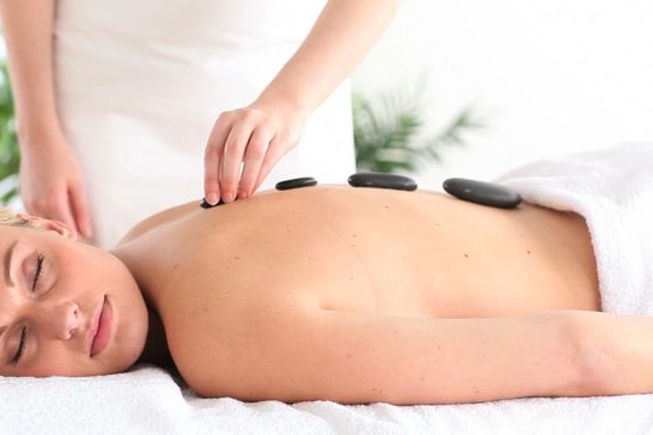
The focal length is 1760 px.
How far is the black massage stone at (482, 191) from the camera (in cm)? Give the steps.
Edge pixels: (442, 185), (522, 201)
Real size: about 7.4 cm
Size in pixels = sqrt((522 - 442)^2 + (201 - 185)^2) = 82 px
Depth = focal length * real size / size in pixels = 1760 * 7.4 / 82 = 158.8 cm
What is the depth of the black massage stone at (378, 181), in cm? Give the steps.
Edge pixels: (348, 178), (416, 183)
Real size: about 6.2 cm
Size in pixels = sqrt((416 - 348)^2 + (183 - 178)^2) = 68 px
Depth = focal length * real size / size in pixels = 1760 * 6.2 / 68 = 160.5 cm
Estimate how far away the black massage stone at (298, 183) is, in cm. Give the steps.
Edge pixels: (275, 186), (317, 181)
Real size: about 3.8 cm
Size in pixels = sqrt((317 - 275)^2 + (186 - 181)^2) = 42 px
Depth = focal length * real size / size in pixels = 1760 * 3.8 / 42 = 159.2 cm
